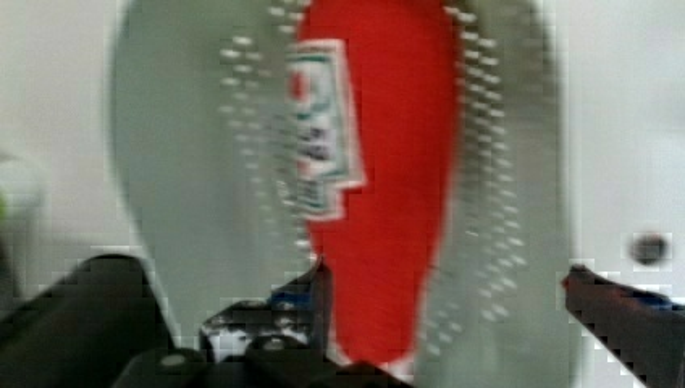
(1) Where along the depth axis is point (x=374, y=78), counting from the camera?
Solution: 243 millimetres
(2) Where along the depth axis is point (x=307, y=311), counting from the camera?
Solution: 121 millimetres
(3) Where along the depth axis is point (x=438, y=168), counting from the camera?
Solution: 259 millimetres
(4) Where along the depth axis is point (x=304, y=345), counting from the camera?
Solution: 105 millimetres
(5) Where along the depth axis is point (x=268, y=358), counting from the camera?
Solution: 99 millimetres
(6) Where along the depth axis is point (x=430, y=235), counting from the camera?
Solution: 268 millimetres
(7) Estimate depth: point (x=451, y=81).
Solution: 250 millimetres
